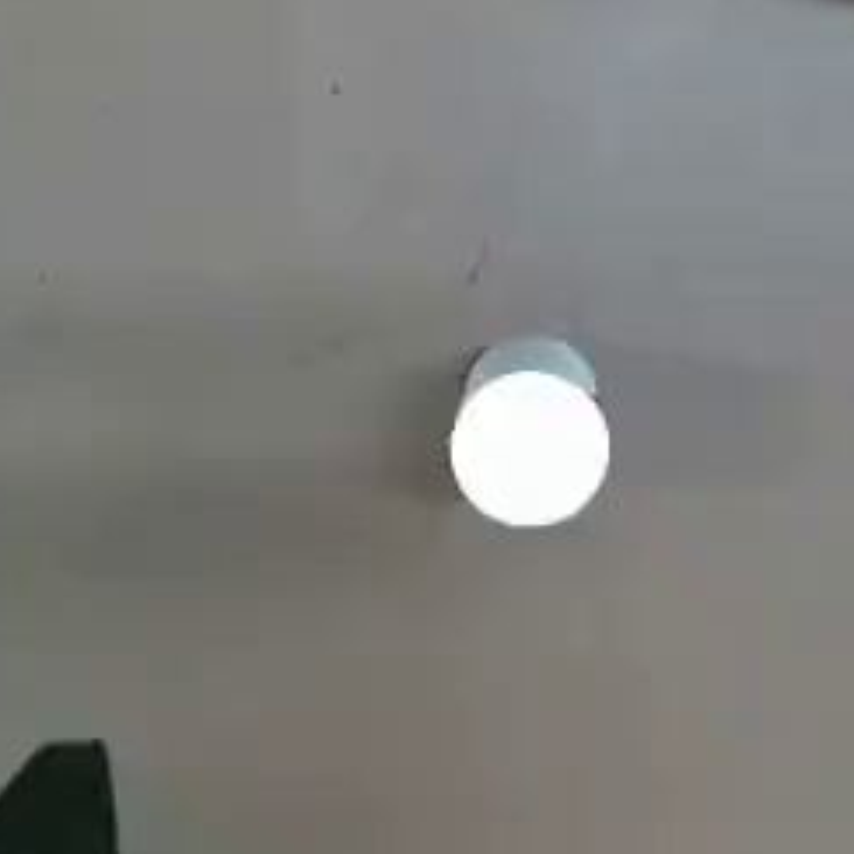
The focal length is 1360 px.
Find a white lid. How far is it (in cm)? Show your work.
Location: (530, 446)
Edge pixels: (453, 449), (607, 449)
Apparent size = 607 − 453 = 154 px
Real size ≈ 5.5 cm
Depth = focal length × real size ÷ apparent size = 1360 × 5.5 ÷ 154 = 48.6 cm
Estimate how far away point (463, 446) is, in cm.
48.9
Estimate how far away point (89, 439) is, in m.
0.601
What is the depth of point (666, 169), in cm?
60.1
